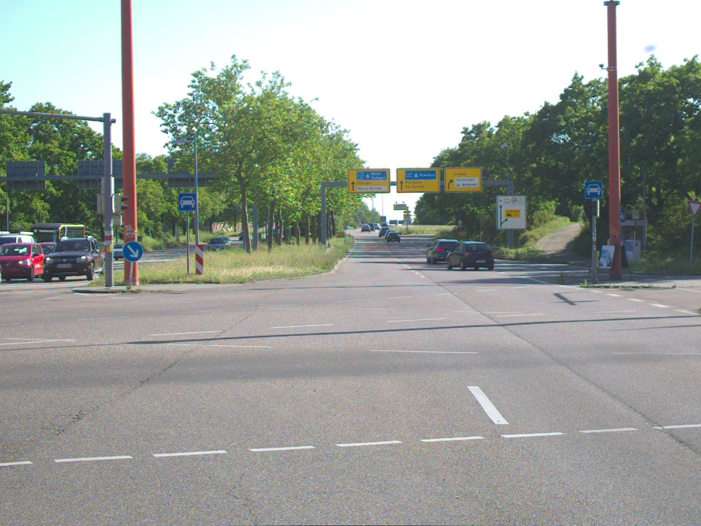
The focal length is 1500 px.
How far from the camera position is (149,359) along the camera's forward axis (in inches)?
748

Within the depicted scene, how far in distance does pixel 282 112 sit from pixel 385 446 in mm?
69120

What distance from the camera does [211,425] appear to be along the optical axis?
12.5m

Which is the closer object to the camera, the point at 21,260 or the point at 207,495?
the point at 207,495

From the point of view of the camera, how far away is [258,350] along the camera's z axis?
2037cm

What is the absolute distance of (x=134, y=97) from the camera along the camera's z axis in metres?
47.8

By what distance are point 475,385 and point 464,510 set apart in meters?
7.15

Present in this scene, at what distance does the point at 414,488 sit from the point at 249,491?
1043 mm

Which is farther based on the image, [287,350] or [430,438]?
[287,350]

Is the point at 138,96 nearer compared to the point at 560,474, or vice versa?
the point at 560,474

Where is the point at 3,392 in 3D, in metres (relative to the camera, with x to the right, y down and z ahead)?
(-3.45, 1.28, 14.93)

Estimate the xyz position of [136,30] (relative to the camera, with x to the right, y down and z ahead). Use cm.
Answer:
(-681, -739, 4785)

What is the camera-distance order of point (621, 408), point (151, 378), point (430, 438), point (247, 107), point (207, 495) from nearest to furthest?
1. point (207, 495)
2. point (430, 438)
3. point (621, 408)
4. point (151, 378)
5. point (247, 107)

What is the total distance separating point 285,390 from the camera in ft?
49.6

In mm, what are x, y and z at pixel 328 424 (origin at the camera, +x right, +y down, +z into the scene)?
(-183, 1331, 12507)

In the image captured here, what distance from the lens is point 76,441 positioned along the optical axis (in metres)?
11.6

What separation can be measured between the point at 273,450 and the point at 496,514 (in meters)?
2.91

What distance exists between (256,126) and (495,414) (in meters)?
67.4

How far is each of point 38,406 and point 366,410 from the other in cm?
304

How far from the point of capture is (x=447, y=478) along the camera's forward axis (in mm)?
9830

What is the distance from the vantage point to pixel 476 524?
27.1 ft

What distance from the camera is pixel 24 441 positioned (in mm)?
11542

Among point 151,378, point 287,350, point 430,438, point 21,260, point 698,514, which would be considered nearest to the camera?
point 698,514
